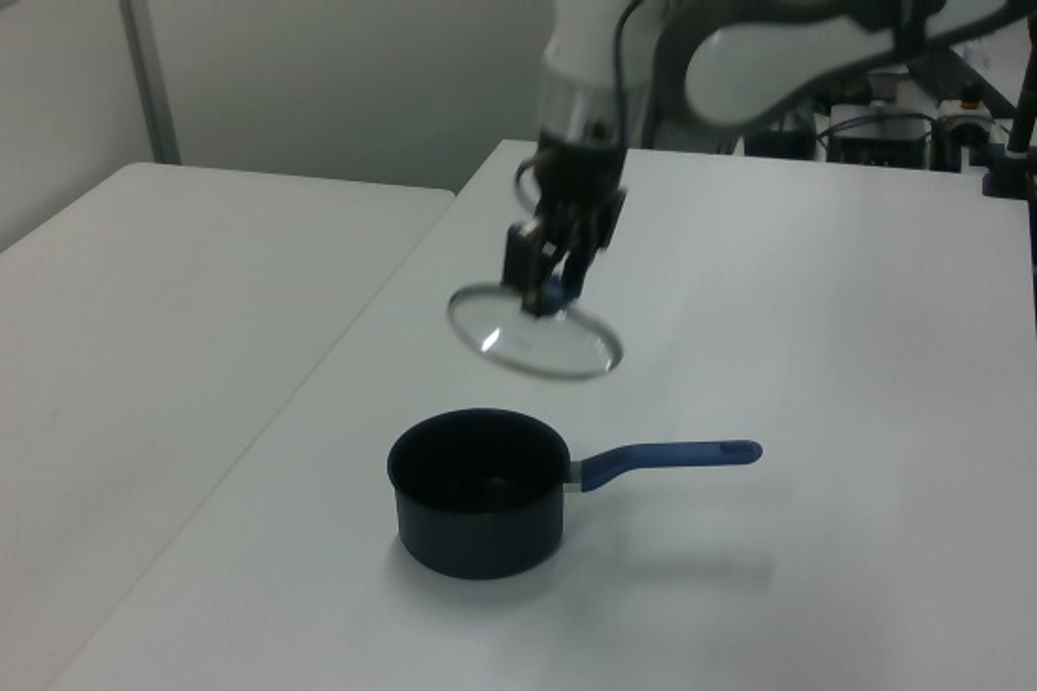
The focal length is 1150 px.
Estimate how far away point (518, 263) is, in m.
0.993
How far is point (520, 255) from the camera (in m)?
0.973
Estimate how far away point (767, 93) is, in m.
0.778
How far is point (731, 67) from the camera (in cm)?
76.6
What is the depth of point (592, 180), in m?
0.938
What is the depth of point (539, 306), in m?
1.028
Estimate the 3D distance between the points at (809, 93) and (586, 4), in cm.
17.6
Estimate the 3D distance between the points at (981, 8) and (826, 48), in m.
0.098
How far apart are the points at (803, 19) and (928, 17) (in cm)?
8.0
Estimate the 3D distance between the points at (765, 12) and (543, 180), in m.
0.244
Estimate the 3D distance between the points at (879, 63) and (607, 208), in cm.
30.4
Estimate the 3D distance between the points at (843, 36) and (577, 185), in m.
0.244
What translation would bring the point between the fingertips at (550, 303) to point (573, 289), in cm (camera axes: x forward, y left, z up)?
1.1, -2.2, 1.4
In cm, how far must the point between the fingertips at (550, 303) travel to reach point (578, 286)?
3.2
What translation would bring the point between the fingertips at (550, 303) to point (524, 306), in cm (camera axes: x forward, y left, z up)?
-3.0, 2.7, -0.7
